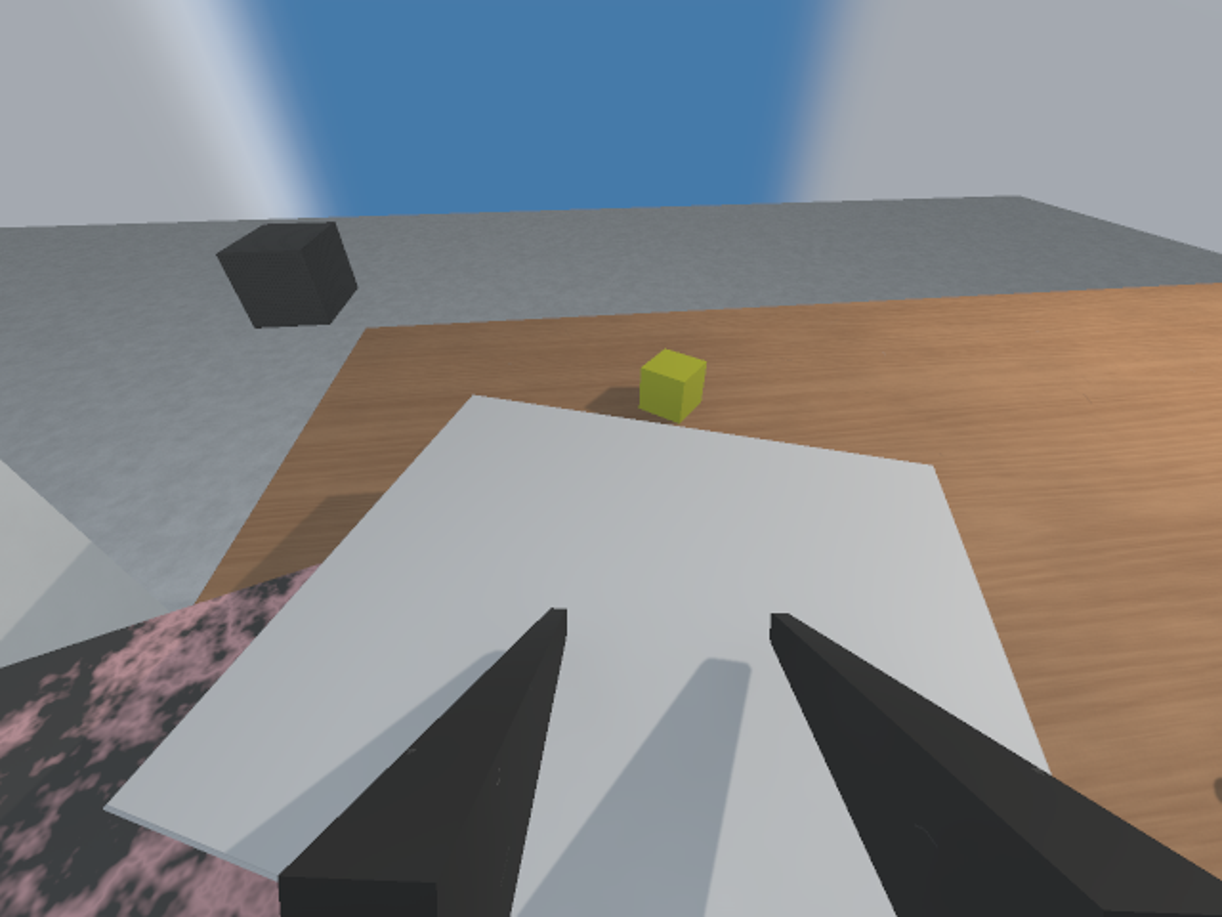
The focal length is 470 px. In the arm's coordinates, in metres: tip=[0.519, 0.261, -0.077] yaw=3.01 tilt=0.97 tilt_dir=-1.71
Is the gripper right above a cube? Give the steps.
Cube: pixel (671, 384)
Going straight down, the gripper lands at: (665, 641)
Offset right in the image ≈ 0.014 m
Offset up in the image ≈ 0.164 m
Image right, in the arm's axes = (cos(yaw), sin(yaw)) = (cos(3.01), sin(3.01)) = (-0.991, 0.131)
Image up, in the arm's axes = (-sin(yaw), cos(yaw)) = (-0.131, -0.991)
Move = offset right × image right + offset up × image up = 0.014 × (-0.991, 0.131) + 0.164 × (-0.131, -0.991) = (-0.035, -0.161) m
New position = tip + move = (0.519, 0.261) + (-0.035, -0.161) = (0.484, 0.100) m
Distance to move = √((-0.035)² + (-0.161)²) = 0.165 m
Lined up (within 0.02 m)? 0.165 ≥ 0.02, so no
